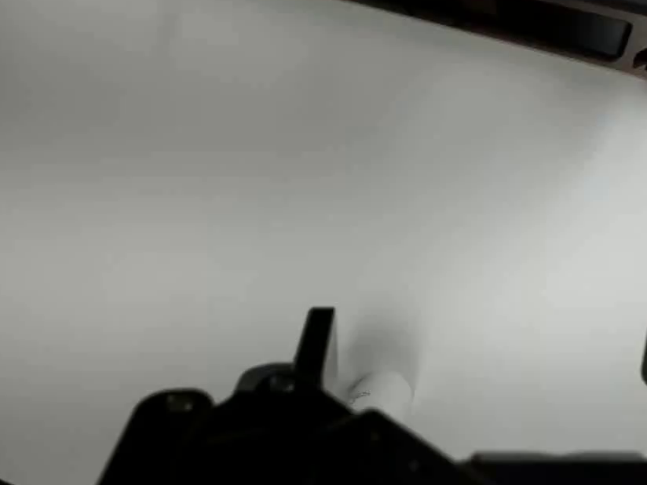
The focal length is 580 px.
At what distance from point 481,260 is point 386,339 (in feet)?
0.502

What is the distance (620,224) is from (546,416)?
24.4 cm

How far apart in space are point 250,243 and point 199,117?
0.526 ft

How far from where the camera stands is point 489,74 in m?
0.590

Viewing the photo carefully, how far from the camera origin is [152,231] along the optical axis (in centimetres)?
76.3

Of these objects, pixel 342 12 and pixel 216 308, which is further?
pixel 216 308

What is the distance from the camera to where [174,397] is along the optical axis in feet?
0.363

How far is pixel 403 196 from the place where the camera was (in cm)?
65.0

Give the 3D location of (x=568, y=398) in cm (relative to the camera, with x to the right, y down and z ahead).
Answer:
(28.7, 18.3, 64.3)

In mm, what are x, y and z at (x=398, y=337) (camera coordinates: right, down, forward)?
(92, 116, 692)

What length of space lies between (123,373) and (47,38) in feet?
1.446

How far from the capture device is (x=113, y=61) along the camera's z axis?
0.723 m

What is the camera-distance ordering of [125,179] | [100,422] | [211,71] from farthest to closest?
[100,422]
[125,179]
[211,71]

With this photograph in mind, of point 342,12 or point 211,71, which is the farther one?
point 211,71

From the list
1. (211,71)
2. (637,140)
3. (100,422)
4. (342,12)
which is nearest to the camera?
(637,140)

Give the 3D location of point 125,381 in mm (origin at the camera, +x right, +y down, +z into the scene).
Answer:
(-274, 195, 835)

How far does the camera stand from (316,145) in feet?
2.192

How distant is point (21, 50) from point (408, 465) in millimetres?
818

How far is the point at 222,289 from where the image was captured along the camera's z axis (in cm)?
75.2

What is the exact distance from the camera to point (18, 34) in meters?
0.754

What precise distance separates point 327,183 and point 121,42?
293 mm

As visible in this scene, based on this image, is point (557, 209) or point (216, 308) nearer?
point (557, 209)

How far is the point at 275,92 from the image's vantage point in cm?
66.9
